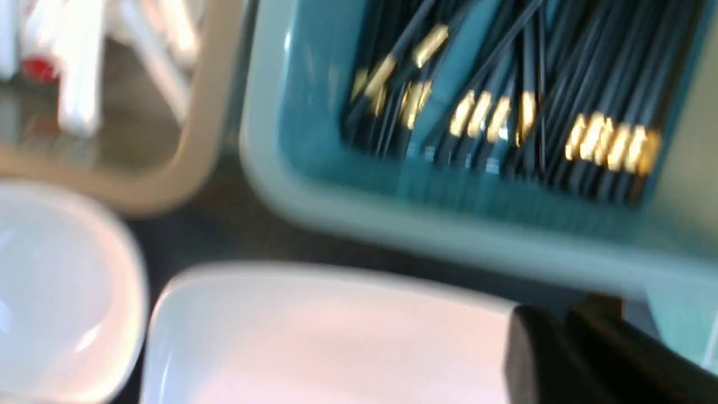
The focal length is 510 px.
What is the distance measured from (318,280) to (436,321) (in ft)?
0.221

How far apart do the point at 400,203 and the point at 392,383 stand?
132 millimetres

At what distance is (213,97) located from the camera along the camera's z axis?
0.180 m

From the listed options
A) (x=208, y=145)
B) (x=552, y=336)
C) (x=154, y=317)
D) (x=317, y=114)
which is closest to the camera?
(x=552, y=336)

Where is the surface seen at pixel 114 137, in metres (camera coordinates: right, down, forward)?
(-0.121, -0.035, 0.243)

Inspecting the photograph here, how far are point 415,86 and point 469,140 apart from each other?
39mm

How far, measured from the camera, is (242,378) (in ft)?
0.949

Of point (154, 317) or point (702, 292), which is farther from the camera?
point (154, 317)

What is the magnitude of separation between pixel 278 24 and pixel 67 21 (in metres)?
0.107

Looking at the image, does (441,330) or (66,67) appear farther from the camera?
(441,330)

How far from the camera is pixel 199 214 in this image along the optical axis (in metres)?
0.274

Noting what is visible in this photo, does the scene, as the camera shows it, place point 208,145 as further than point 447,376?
No

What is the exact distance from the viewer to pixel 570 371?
81mm

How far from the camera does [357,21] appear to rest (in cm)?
23.4

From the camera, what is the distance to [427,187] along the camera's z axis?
235mm

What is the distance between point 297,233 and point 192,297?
65mm

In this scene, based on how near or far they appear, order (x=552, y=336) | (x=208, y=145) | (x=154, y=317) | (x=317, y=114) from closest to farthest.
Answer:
1. (x=552, y=336)
2. (x=208, y=145)
3. (x=317, y=114)
4. (x=154, y=317)

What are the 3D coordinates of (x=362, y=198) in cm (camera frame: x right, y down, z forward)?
(-0.3, -0.5, 19.4)

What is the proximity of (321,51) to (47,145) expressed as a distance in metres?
0.115

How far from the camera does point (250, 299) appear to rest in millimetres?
276

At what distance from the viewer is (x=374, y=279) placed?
0.270m

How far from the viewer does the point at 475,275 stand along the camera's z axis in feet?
0.887

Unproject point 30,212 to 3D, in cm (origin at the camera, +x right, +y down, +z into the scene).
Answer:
(-17.5, 0.1, 26.5)
